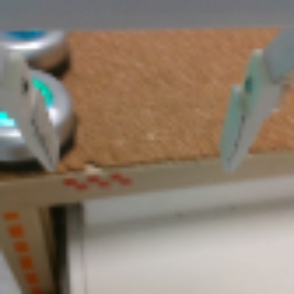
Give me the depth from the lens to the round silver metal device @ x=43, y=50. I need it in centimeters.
27.0
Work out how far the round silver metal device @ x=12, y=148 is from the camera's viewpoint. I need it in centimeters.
22.2
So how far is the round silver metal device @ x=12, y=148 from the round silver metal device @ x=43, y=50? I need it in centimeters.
8.6
